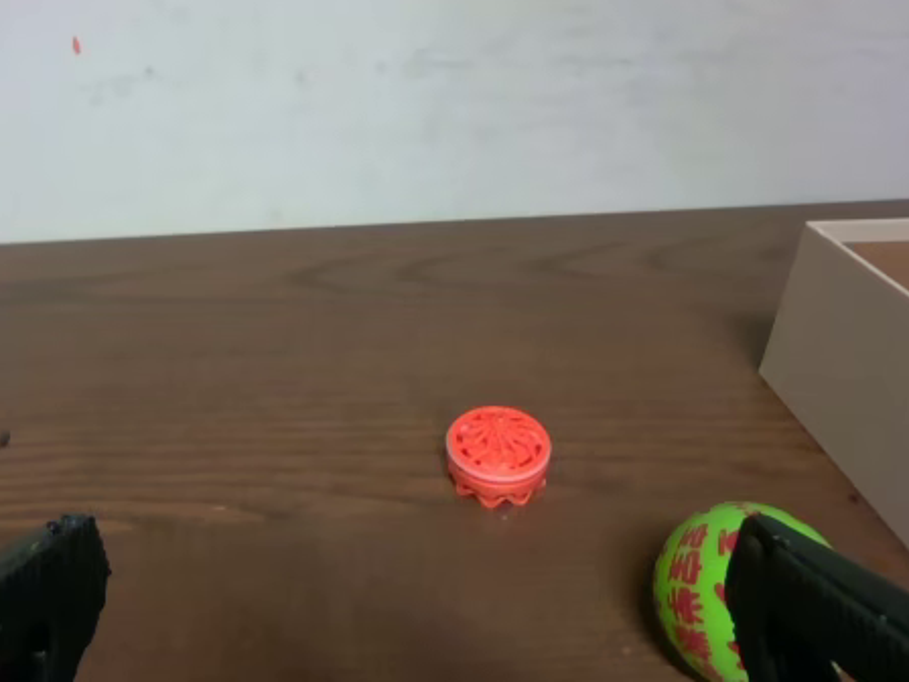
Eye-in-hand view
The way the green ball must go, vertically in the frame, to land at the orange disc is up.
Taking the orange disc as reference, the green ball appears on the right side in the photo.
